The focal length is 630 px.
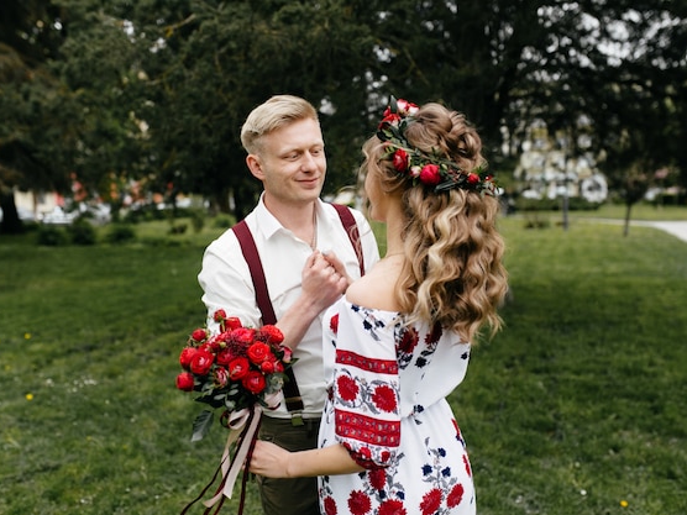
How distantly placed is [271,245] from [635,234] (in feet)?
72.3

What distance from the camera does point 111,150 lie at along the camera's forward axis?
8.89 metres

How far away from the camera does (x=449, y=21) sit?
6364 millimetres

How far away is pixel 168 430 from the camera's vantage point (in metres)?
5.20

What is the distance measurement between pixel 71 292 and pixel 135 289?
4.00ft

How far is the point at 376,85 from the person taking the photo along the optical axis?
21.9 ft

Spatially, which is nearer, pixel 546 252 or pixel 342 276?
pixel 342 276

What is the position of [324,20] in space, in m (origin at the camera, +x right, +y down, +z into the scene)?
(-0.17, -2.14, 5.69)

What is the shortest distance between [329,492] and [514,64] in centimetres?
568

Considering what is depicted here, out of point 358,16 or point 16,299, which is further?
point 16,299

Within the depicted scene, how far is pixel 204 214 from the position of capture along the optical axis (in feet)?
76.8

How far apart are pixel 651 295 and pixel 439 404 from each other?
9600 millimetres

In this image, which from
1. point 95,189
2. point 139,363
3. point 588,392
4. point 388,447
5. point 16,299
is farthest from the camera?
point 95,189

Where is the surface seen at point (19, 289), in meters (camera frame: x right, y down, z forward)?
(-6.40, 0.63, 12.32)

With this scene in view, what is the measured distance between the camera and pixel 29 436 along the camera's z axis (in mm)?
5080

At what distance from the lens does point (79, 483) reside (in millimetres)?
4335

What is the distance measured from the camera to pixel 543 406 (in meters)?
5.57

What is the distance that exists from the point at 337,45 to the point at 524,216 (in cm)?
2025

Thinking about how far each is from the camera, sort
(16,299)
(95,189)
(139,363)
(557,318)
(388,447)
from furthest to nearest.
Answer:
1. (95,189)
2. (16,299)
3. (557,318)
4. (139,363)
5. (388,447)

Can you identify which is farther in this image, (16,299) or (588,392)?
(16,299)

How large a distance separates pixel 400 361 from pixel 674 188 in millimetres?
8279

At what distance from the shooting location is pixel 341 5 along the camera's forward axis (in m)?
5.89

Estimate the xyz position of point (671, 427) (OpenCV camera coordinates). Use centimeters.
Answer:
(261, 136, 507)
